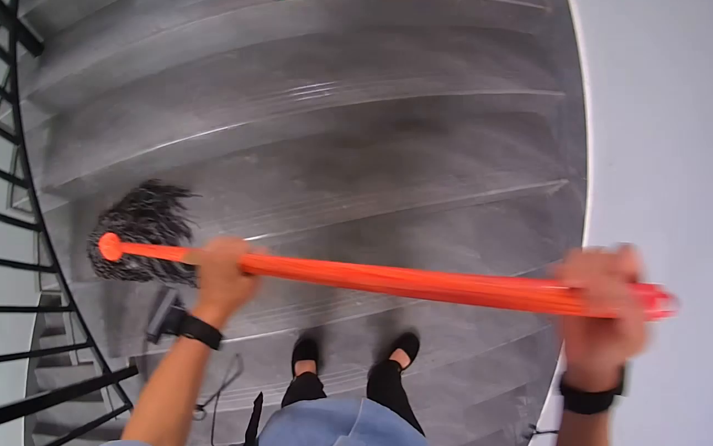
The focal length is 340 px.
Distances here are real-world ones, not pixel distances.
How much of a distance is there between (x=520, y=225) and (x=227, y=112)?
1028 millimetres

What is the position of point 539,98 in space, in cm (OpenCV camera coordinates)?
(60.1, -41.3, 94.2)

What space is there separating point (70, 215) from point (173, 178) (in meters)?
0.388

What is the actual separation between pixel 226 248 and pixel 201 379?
0.550 feet

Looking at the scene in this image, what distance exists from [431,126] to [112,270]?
1.004 meters

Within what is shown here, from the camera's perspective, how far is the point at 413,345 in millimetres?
1111

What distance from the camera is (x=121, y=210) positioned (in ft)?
2.670

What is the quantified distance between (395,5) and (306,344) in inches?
43.63

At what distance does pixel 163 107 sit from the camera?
793mm

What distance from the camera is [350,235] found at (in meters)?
0.960

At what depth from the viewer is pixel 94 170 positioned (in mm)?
771

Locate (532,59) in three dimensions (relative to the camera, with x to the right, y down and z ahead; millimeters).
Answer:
(570, -535, 899)

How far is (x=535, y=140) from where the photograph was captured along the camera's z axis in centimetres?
99.9

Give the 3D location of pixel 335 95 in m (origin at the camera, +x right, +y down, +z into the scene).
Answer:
(-0.053, -0.345, 0.868)

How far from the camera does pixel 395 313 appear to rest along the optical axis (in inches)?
43.36

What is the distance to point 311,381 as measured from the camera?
98.4 centimetres

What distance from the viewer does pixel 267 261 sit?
0.367 m
